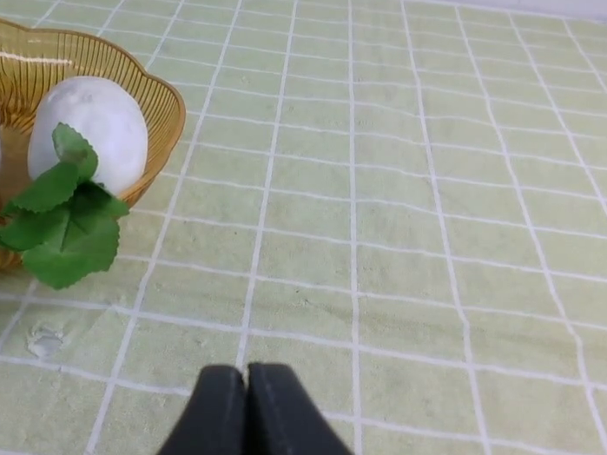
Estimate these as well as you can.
What distance is the spot at column 432, row 307 from the camera at?
A: 372 millimetres
B: 615 millimetres
A: 372 millimetres
the depth at the spot at column 599, row 350?
A: 108 millimetres
B: 364 millimetres
C: 198 millimetres
B: 364 millimetres
What's the camera depth reading for the spot at column 399, row 88?
A: 148 millimetres
B: 75 millimetres
C: 291 millimetres
D: 572 millimetres
D: 572 millimetres
Say which is nearer to the lens: the spot at column 459, row 293 or the spot at column 483, row 401.
A: the spot at column 483, row 401
B: the spot at column 459, row 293
A: the spot at column 483, row 401
I'd like the distance from the camera to the spot at column 290, row 250.
A: 161 millimetres
B: 393 millimetres
C: 103 millimetres
D: 252 millimetres
B: 393 millimetres
What is the depth value of the spot at column 345, row 369?
A: 1398 millimetres
B: 2876 millimetres
C: 330 millimetres
D: 680 millimetres
C: 330 millimetres
